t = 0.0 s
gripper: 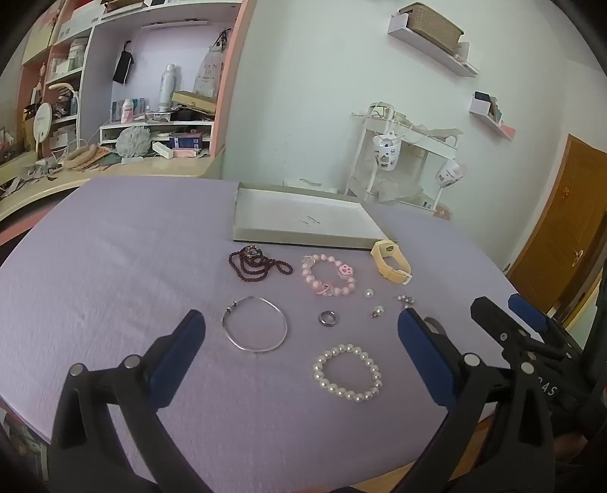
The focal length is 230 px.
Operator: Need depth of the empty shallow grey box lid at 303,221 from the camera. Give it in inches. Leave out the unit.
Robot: 17.3
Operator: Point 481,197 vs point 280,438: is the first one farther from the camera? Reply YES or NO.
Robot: YES
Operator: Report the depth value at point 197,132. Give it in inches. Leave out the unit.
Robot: 26.7
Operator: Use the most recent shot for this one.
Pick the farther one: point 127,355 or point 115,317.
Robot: point 115,317
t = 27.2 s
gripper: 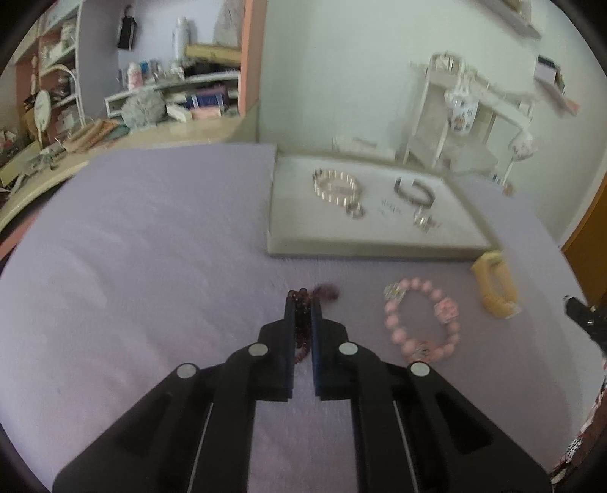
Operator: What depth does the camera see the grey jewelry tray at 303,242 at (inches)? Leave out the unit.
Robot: 7.7
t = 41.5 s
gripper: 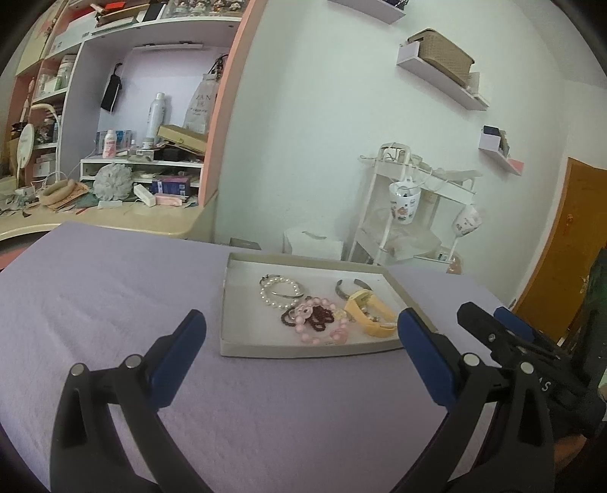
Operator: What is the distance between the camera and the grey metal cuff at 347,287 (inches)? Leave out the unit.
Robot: 15.4
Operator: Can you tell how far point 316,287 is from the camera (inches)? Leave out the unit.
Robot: 14.6
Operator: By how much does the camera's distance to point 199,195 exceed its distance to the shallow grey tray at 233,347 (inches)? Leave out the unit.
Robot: 15.6
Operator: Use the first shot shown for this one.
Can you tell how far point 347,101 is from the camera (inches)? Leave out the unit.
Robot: 33.8
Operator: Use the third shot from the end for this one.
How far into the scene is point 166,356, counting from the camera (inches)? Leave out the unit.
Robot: 2.6
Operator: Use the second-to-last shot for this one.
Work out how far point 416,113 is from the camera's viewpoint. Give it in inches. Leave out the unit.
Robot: 27.1
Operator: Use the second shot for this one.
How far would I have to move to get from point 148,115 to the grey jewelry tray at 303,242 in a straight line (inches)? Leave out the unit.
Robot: 23.9
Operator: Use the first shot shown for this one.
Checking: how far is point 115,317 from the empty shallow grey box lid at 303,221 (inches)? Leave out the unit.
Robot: 13.8
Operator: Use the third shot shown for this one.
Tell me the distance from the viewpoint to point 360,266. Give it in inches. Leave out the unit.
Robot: 16.9
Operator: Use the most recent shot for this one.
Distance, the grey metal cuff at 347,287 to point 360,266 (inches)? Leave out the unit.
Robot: 2.3
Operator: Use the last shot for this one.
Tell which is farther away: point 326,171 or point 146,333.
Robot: point 326,171
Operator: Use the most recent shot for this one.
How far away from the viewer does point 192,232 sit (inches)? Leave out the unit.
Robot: 19.4
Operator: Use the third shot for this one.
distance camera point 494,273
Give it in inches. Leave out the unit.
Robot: 55.4
